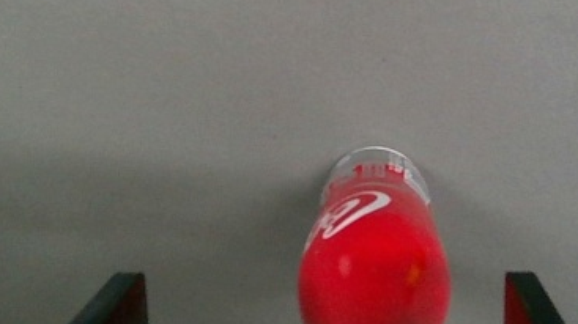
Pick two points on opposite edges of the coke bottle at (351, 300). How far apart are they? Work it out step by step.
Actual size ≈ 4.7 cm
Opposite edges: (298, 300), (449, 300)
Size in the image = 449 - 298 = 151 px
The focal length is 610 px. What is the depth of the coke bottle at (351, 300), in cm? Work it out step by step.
Distance from the camera = focal length × actual size / size in the image = 610 × 4.7 / 151 = 19.0 cm
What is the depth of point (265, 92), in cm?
30.4
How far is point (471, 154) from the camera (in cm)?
30.5
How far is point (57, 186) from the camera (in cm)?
31.2
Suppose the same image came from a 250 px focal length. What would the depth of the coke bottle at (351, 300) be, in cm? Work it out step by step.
Distance from the camera = focal length × actual size / size in the image = 250 × 4.7 / 151 = 7.8 cm
